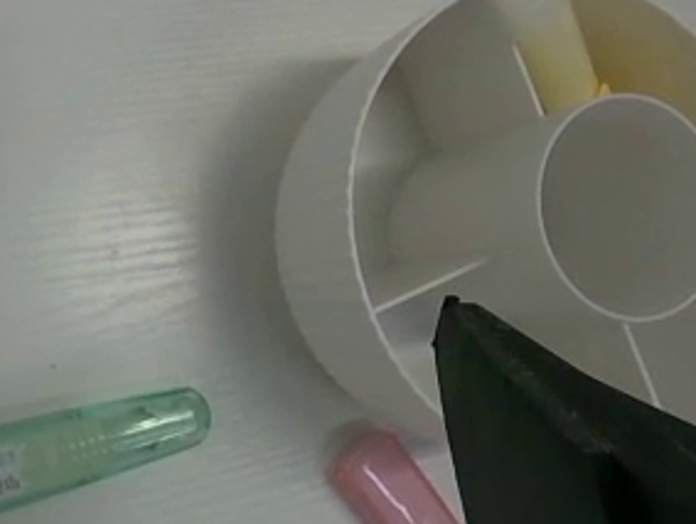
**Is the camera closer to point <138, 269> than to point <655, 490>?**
no

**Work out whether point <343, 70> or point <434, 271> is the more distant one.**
point <343, 70>

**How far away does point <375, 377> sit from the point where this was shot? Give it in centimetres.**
28.7cm

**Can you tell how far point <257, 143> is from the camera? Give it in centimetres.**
35.2cm

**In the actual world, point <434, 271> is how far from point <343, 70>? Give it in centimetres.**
11.5cm

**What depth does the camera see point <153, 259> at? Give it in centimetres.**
33.5cm

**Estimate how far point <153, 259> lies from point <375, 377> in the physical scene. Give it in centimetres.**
9.6cm

